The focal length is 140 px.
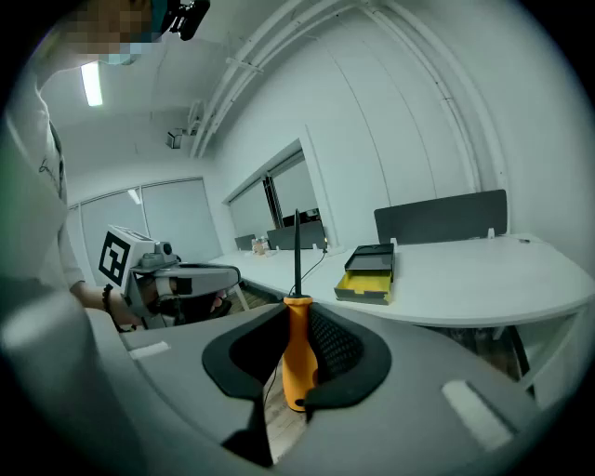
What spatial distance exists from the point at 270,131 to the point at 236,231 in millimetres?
2045

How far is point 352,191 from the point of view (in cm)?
98.6

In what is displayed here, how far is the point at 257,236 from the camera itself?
7.455ft

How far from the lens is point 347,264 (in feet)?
2.028

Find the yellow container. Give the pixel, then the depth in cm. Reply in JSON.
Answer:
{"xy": [369, 278], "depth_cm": 55.8}

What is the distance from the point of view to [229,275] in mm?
165

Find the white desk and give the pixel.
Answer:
[474,284]

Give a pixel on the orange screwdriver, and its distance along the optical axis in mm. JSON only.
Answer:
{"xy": [297, 358], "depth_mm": 100}

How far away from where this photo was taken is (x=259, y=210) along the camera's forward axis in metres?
2.075

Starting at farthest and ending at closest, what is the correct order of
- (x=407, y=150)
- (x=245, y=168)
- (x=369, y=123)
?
(x=245, y=168) > (x=369, y=123) > (x=407, y=150)

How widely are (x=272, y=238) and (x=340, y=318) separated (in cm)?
162.6

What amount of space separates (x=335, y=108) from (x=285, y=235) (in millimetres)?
1253

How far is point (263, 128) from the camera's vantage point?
1401 mm

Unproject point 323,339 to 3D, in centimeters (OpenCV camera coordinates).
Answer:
(1.7, 7.3, 8.4)

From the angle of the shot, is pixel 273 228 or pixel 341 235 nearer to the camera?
pixel 341 235

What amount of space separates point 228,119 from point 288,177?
1.753 meters

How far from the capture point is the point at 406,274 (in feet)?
1.608

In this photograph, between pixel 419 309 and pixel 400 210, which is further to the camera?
pixel 400 210

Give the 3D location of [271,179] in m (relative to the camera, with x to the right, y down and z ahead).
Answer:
(-0.373, -0.739, 1.793)

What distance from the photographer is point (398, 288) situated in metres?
0.434
